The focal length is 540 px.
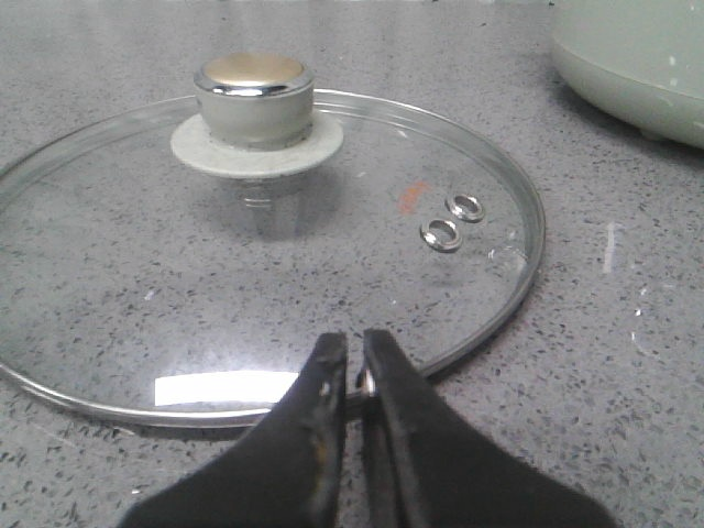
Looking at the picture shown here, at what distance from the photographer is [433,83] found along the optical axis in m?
0.39

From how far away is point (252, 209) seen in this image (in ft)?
0.81

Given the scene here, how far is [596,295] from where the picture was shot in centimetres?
20.1

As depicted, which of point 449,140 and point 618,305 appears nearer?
point 618,305

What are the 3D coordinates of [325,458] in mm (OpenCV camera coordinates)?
(-3, 26, 66)

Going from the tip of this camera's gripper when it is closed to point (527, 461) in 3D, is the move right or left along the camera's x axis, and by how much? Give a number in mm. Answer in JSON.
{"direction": "right", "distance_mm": 47}

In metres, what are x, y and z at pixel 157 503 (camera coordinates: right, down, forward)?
(-0.019, 0.026, 0.055)

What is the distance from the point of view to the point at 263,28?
1.664 feet

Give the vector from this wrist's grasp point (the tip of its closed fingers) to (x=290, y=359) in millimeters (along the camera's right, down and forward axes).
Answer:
(-20, 5, 59)

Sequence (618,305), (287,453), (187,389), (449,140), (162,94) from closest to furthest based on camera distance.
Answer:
(287,453) < (187,389) < (618,305) < (449,140) < (162,94)

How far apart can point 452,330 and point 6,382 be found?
0.14 metres

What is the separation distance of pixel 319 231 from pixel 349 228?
0.52 inches

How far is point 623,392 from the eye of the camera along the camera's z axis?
0.542 feet

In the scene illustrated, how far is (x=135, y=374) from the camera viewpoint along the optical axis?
170mm

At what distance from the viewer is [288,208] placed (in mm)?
250

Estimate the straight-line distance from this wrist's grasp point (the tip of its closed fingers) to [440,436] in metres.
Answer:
0.05

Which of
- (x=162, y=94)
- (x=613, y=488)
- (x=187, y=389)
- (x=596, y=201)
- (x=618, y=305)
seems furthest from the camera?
(x=162, y=94)

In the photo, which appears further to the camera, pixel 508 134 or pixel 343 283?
pixel 508 134

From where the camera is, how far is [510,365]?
0.570 feet

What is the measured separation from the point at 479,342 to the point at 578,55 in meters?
0.21

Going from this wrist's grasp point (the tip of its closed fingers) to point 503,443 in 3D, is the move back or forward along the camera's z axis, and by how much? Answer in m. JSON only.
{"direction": "forward", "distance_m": 0.035}

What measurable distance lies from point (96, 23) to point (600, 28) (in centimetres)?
44.2

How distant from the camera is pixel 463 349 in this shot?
178 millimetres

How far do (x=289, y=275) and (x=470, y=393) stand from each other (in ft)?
0.27

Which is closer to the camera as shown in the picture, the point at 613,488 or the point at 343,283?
the point at 613,488

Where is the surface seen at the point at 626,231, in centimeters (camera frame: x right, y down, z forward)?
(11.8, -0.5, 23.5)

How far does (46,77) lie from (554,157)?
0.35 metres
